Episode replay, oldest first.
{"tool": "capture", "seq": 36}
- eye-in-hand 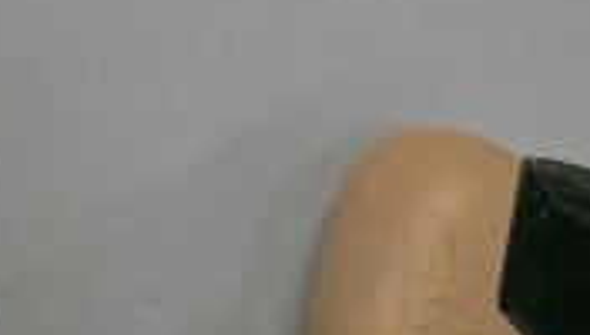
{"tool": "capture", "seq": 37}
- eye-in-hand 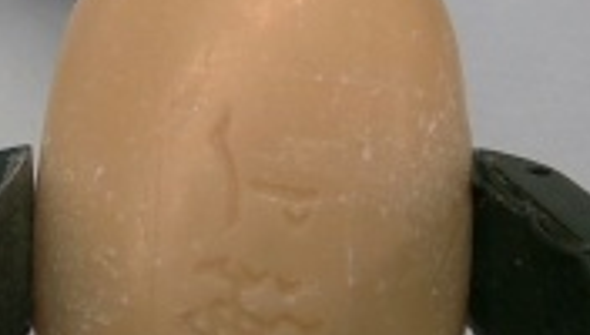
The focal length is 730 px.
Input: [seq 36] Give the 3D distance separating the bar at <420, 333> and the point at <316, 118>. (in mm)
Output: 70
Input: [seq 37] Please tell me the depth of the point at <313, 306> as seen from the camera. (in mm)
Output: 82
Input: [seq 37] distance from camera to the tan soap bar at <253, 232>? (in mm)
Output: 82
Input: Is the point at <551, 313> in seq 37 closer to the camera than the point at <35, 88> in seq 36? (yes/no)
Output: Yes
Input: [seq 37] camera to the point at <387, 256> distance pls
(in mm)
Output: 87
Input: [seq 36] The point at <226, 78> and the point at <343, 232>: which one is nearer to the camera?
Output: point at <343, 232>
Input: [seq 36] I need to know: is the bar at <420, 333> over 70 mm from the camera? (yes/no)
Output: Yes
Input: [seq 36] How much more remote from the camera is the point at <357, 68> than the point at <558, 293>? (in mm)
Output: 113
